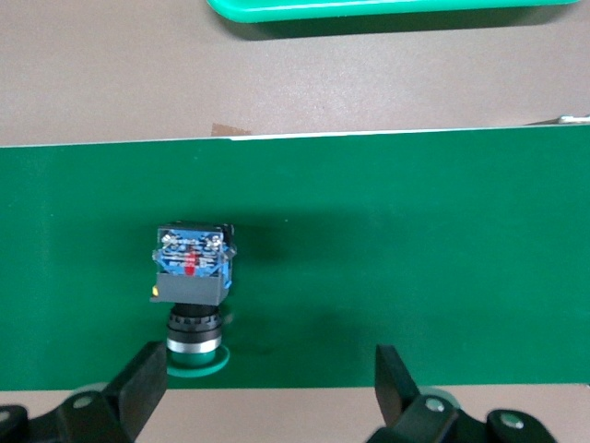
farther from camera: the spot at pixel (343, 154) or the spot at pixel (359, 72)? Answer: The spot at pixel (359, 72).
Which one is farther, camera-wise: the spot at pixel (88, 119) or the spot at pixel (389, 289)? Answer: The spot at pixel (88, 119).
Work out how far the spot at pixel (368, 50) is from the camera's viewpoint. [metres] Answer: 0.246m.
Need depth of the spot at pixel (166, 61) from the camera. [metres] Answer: 0.253m.
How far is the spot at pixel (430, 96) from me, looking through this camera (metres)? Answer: 0.250m.
